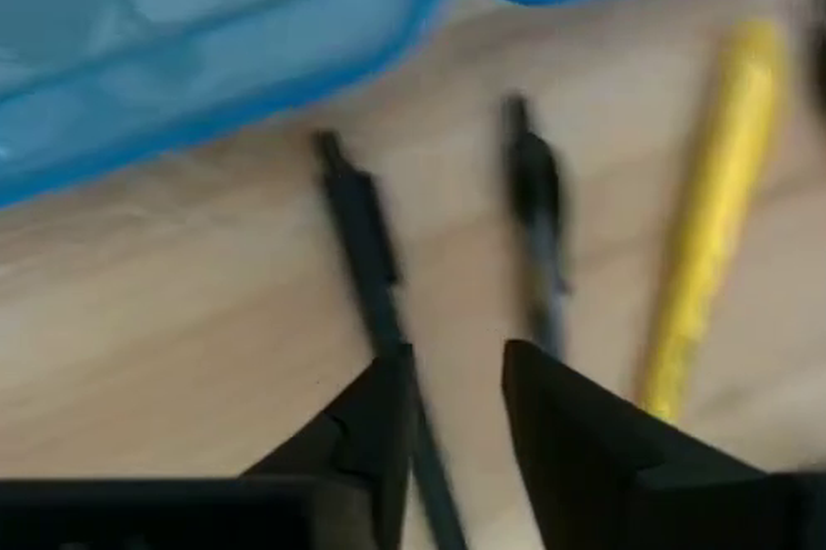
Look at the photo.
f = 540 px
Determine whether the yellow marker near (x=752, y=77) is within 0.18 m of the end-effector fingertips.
Yes.

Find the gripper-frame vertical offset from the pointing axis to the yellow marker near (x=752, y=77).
Up: 0.053 m.

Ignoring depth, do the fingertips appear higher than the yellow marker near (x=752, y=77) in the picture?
No.

